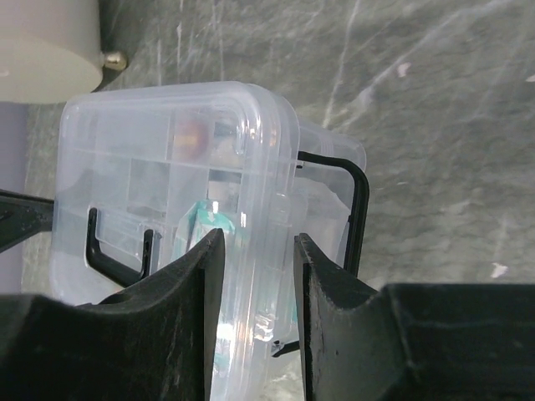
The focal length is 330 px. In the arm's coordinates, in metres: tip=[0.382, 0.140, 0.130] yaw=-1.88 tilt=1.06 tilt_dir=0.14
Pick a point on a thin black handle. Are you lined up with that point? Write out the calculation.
Thin black handle: pixel (119, 273)
Going straight down, the gripper lands at: (266, 235)
Gap right in the image ~ -0.126 m
Gap up in the image ~ -0.033 m
Image right, in the arm's axes = (cos(yaw), sin(yaw)) = (cos(-1.88), sin(-1.88)) = (-0.304, -0.953)
Image up, in the arm's axes = (-sin(yaw), cos(yaw)) = (0.953, -0.304)
Move = gap right * image right + gap up * image up = -0.126 * (-0.304, -0.953) + (-0.033) * (0.953, -0.304) = (0.007, 0.130) m
New position = tip + move = (0.382, 0.140) + (0.007, 0.130) = (0.389, 0.270) m
Distance to move = sqrt(0.007**2 + 0.130**2) = 0.130 m
Lined up (within 0.02 m)? 0.130 >= 0.02, so no
